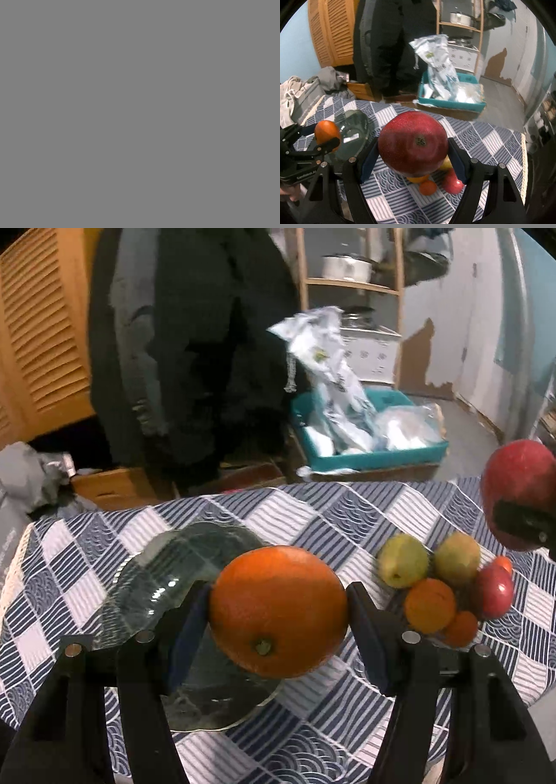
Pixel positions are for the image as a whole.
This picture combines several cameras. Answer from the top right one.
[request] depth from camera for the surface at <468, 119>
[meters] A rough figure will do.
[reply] 0.54 meters
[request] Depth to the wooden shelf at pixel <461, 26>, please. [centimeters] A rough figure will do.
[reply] 45 centimeters
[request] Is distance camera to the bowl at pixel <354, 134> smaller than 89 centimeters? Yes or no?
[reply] yes
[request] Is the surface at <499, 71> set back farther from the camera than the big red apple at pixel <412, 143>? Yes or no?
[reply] yes
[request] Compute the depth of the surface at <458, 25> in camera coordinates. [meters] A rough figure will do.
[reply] 0.45 meters
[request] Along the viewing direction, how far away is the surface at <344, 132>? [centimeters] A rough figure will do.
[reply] 36 centimeters
